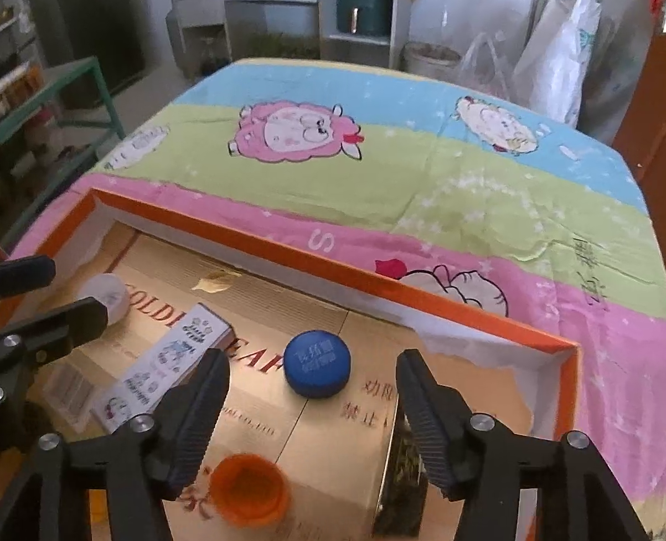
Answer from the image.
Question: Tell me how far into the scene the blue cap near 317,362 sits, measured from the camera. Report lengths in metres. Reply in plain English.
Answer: About 0.139 meters from the camera.

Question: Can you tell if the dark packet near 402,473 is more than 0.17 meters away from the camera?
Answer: No

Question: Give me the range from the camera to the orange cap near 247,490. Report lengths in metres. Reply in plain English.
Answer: 0.110 meters or so.

